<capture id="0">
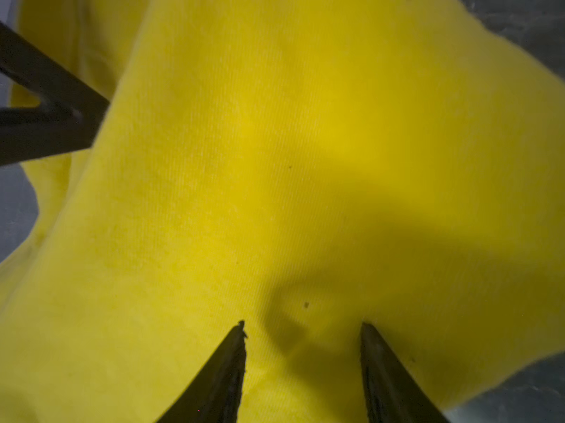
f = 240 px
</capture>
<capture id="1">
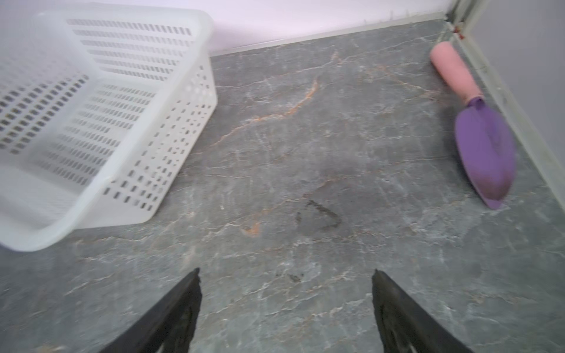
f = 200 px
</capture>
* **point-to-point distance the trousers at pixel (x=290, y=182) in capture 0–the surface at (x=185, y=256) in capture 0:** 0.058 metres.
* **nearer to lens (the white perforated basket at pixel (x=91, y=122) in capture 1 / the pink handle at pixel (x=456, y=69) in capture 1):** The pink handle.
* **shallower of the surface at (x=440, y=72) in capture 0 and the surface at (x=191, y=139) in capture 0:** The surface at (x=440, y=72) in capture 0.
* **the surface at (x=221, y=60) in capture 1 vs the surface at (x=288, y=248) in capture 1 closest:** The surface at (x=288, y=248) in capture 1.
